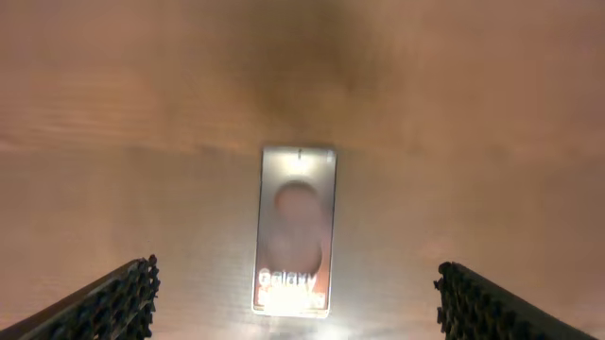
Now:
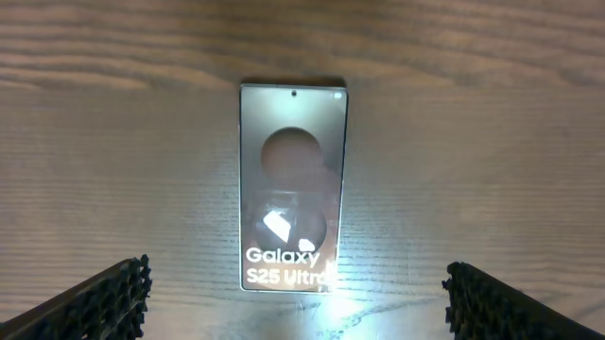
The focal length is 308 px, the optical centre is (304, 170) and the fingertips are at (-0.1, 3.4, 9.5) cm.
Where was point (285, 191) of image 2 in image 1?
[291, 227]
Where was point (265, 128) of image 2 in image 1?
[278, 180]
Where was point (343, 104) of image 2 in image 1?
[333, 162]
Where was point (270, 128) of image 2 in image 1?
[282, 180]
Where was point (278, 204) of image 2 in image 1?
[285, 236]
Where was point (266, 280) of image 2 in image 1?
[272, 300]
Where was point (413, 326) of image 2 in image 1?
out of view
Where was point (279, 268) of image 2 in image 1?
[284, 290]
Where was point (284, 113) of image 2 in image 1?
[292, 169]
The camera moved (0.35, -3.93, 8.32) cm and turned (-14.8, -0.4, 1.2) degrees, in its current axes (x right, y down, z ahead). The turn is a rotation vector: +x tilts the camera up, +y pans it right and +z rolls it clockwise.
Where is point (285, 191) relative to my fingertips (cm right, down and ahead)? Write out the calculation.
Match in image 1: (291, 227)
Lens distortion: small
Without the rotation = (291, 227) rotated by (14.8, 0.4, -1.2) degrees = (294, 147)
Parallax in y = 147 - 191 = -44 px
Pixels from centre = 147 - 170 = -23 px
Depth = (focal length * move down - pixels from centre * move ahead) / parallax = (308 * (-3.93) - (-23) * 8.32) / (-44) = (-1210.44 - (-191.36)) / (-44) = -1019.08 / (-44) = 23.2 cm
Right of the camera = (x - centre x) * depth / focal length = (285 - 304) * 23.2 / 308 = -1.4 cm
Down from the camera = (y - centre y) * depth / focal length = (191 - 170) * 23.2 / 308 = 1.6 cm
From the fingertips = (right, down, depth) - fingertips = (-1.4, 1.6, 23.2) - (-0.1, 3.4, 9.5) = (-1.3, -1.8, 13.7) cm
Would closing now pinch that exact spot? no
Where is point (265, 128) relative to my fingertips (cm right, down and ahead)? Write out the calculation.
Match in image 1: (278, 180)
Lens distortion: small
Without the rotation = (278, 180) rotated by (14.8, 0.4, -1.2) degrees = (279, 100)
Parallax in y = 100 - 128 = -28 px
Pixels from centre = 100 - 170 = -70 px
Depth = (focal length * move down - pixels from centre * move ahead) / parallax = (308 * (-3.93) - (-70) * 8.32) / (-28) = (-1210.44 - (-582.4)) / (-28) = -628.04 / (-28) = 22.4 cm
Right of the camera = (x - centre x) * depth / focal length = (265 - 304) * 22.4 / 308 = -2.8 cm
Down from the camera = (y - centre y) * depth / focal length = (128 - 170) * 22.4 / 308 = -3.1 cm
From the fingertips = (right, down, depth) - fingertips = (-2.8, -3.1, 22.4) - (-0.1, 3.4, 9.5) = (-2.7, -6.5, 12.9) cm
Would closing now pinch that exact spot? no
